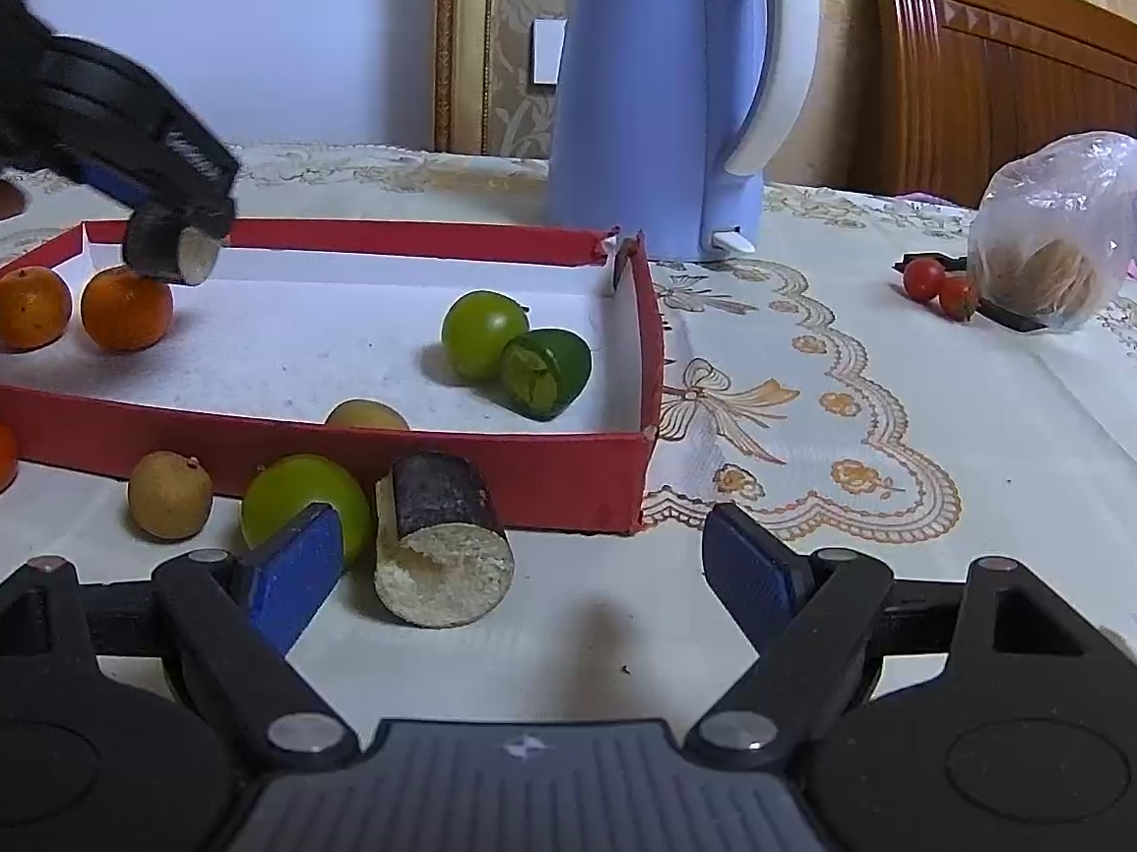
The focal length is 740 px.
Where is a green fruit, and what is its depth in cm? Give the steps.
Pixel: (473, 334)
Edges: (453, 367), (505, 296)
Apparent size = sqrt((505 - 453)^2 + (367 - 296)^2) = 88 px
Physical size ≈ 3.4 cm
Distance from the camera = focal length * physical size / apparent size = 740 * 3.4 / 88 = 28.6 cm
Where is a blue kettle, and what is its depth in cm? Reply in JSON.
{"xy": [687, 63], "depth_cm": 40.9}
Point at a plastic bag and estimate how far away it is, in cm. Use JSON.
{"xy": [1053, 232], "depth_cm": 33.5}
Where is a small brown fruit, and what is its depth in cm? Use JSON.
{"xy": [167, 490], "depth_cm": 19.2}
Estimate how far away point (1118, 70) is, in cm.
96.9
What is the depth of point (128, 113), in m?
0.162
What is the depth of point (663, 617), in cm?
18.3
